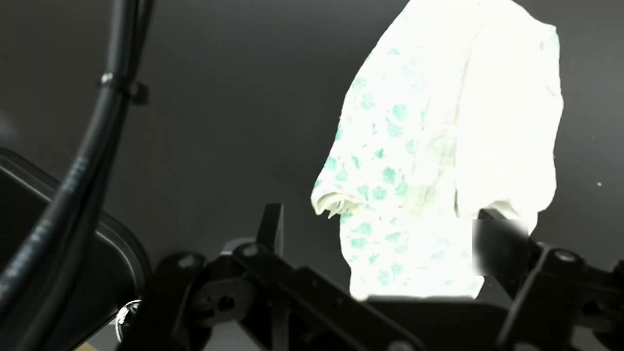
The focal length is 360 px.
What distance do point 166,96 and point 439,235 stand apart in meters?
0.281

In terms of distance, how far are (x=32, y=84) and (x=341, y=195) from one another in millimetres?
352

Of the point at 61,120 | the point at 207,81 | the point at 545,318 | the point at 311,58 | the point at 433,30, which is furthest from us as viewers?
the point at 61,120

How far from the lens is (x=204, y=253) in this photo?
381 millimetres

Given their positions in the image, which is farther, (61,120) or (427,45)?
(61,120)

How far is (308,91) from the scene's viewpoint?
31.0 centimetres

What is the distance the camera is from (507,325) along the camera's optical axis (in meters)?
0.076

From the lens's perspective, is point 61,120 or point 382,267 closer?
point 382,267

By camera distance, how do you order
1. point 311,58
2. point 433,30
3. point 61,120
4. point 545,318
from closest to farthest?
point 545,318 < point 433,30 < point 311,58 < point 61,120

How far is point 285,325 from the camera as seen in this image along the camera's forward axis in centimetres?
9.7

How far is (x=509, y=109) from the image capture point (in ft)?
0.881

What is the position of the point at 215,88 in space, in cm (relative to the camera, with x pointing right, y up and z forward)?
(-9.1, 8.2, 33.1)

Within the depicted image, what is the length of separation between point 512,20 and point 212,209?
0.304 meters

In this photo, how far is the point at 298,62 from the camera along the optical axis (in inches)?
12.03

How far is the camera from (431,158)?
0.951 feet

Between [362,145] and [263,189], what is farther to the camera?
[263,189]

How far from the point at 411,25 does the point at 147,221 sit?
324 mm

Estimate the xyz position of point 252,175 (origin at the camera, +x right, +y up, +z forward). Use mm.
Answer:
(-59, 1, 344)

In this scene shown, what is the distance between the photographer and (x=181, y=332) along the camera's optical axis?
0.081 m

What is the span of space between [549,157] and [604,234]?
8.3cm

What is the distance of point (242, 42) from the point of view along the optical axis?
1.028 feet

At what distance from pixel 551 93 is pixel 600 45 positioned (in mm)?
43

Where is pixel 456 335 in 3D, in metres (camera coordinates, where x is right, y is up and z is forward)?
(0.033, -0.037, 0.083)
